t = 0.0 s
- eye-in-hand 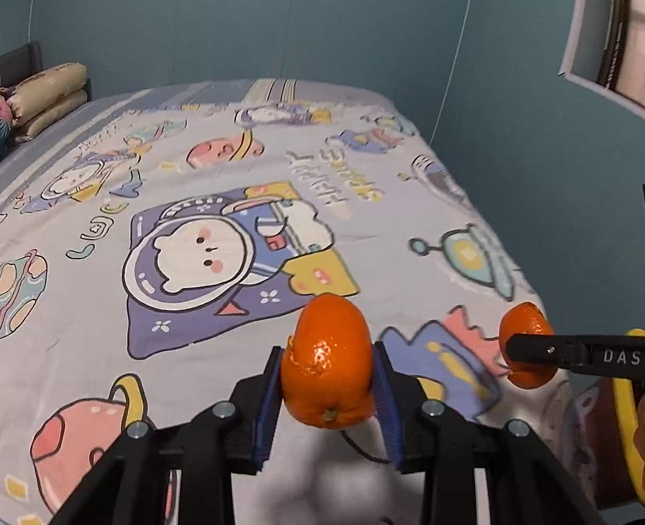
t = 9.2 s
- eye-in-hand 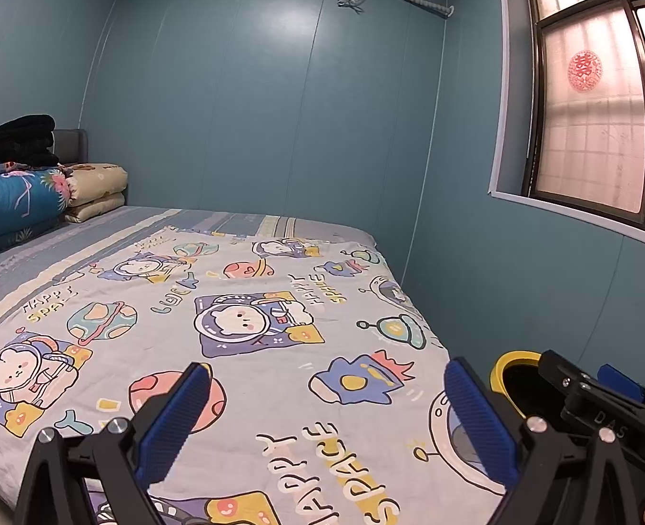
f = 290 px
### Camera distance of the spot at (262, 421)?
0.357m

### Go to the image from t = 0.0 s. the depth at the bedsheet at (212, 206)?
0.397m

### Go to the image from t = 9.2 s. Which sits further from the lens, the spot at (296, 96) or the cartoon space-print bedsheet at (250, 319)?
The spot at (296, 96)

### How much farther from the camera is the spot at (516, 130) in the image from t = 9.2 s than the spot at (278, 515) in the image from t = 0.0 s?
0.804m

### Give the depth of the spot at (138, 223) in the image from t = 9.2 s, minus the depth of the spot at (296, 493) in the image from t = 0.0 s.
1.165m

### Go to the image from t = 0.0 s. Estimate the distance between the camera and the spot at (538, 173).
0.699m

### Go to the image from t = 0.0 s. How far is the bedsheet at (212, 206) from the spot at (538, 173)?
0.901m

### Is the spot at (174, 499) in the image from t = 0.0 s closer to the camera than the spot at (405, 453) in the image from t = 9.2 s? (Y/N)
Y

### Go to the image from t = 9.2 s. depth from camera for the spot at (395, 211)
1.877m

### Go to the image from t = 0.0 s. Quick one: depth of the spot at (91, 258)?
0.299m

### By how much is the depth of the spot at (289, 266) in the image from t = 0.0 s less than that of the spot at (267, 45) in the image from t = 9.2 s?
1.203m

